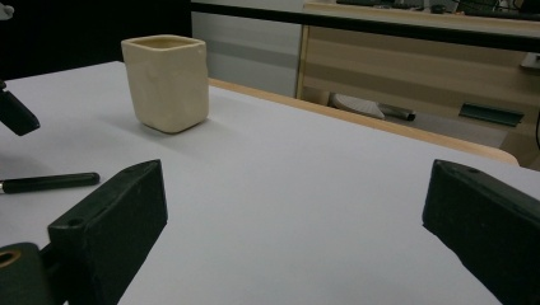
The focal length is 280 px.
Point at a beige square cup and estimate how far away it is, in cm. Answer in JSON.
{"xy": [163, 57], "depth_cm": 30.0}
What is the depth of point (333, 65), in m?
1.456
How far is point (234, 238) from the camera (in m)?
0.215
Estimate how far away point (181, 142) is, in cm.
34.0
